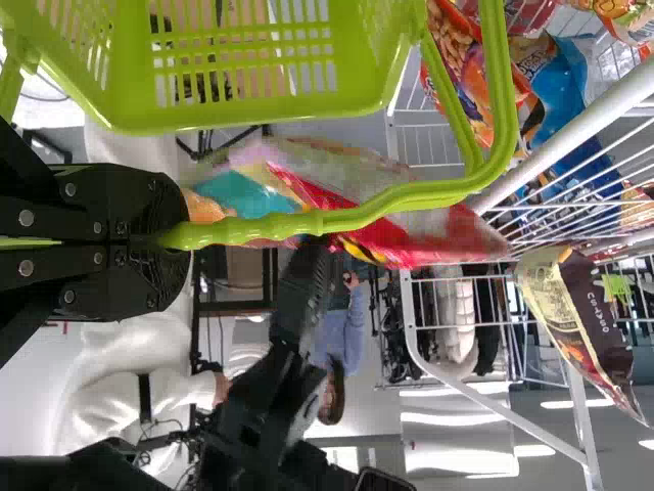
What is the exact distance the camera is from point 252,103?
0.309m

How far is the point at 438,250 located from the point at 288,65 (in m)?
0.195

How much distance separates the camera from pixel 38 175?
12.1 centimetres

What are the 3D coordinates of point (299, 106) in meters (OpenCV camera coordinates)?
(-0.020, -0.103, 0.306)

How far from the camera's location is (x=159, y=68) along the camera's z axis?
11.95 inches

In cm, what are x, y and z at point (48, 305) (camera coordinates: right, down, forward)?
(-9.1, 2.1, 13.0)

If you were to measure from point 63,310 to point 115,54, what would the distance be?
0.710 feet

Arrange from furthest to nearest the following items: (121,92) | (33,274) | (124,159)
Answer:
(124,159) → (121,92) → (33,274)

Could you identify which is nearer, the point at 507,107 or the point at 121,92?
the point at 507,107

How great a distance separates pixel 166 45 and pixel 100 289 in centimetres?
23.4

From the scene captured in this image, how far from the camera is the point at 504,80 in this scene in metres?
0.155

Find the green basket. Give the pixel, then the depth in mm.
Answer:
(236, 117), 303 mm

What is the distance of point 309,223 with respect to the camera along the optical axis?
16.0 cm

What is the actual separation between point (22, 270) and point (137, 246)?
4.7cm

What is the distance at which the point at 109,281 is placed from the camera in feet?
0.478

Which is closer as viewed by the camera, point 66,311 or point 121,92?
point 66,311

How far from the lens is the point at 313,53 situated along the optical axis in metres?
0.319

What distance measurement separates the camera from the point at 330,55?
0.320 metres
